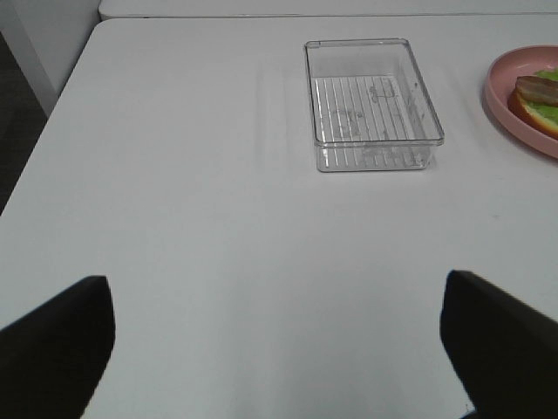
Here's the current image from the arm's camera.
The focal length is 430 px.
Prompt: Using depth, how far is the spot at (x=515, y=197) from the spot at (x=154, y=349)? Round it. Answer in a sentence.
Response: It comes to 38 centimetres.

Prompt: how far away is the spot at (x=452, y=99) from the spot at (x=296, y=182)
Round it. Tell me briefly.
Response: Looks like 25 centimetres.

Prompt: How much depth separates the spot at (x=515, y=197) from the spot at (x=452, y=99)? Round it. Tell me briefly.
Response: Roughly 10 centimetres.

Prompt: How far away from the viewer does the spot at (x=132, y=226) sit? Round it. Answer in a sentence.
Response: That's 43 centimetres.

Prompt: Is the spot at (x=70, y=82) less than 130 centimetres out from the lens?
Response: yes

